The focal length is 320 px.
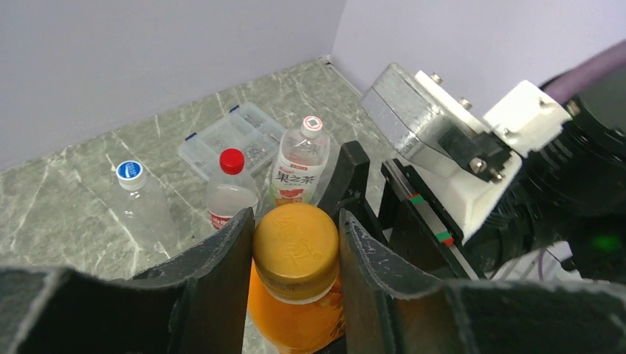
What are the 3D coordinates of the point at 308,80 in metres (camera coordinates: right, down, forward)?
(-0.011, -0.268, 0.863)

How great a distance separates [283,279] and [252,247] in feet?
0.057

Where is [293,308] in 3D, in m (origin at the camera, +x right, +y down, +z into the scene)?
(-0.009, 0.064, 0.157)

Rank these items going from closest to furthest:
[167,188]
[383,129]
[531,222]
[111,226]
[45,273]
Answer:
[45,273] < [383,129] < [531,222] < [111,226] < [167,188]

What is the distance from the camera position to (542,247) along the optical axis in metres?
0.196

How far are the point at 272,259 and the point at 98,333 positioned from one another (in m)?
0.086

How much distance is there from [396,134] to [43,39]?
1.904 feet

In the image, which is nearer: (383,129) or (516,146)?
(516,146)

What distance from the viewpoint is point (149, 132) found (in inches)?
26.33

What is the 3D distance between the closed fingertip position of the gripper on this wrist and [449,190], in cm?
7.2

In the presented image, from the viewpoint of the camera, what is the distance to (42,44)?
0.470 metres

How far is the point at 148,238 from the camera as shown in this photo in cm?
51.6

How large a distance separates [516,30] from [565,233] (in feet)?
1.744

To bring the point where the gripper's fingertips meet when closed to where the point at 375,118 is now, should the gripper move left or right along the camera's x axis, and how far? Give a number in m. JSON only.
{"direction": "right", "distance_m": 0.033}

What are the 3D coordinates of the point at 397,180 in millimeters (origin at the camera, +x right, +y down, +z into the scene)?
(48, 1, 179)

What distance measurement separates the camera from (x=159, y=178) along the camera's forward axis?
0.618 metres

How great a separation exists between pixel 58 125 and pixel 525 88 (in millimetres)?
714

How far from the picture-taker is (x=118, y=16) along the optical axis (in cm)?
50.6

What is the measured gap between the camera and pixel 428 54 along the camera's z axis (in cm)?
72.1

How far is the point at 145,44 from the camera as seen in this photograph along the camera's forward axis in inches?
22.48

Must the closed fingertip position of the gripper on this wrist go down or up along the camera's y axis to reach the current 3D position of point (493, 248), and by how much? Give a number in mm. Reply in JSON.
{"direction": "down", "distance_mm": 22}

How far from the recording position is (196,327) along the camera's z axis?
0.066 meters

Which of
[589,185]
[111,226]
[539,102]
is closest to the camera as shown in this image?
[539,102]

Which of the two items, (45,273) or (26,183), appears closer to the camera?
(45,273)

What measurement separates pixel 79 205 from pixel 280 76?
0.542 m

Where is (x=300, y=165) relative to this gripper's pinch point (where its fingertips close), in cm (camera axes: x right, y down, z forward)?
(-1.2, -3.9, 35.1)

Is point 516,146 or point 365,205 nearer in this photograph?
point 516,146
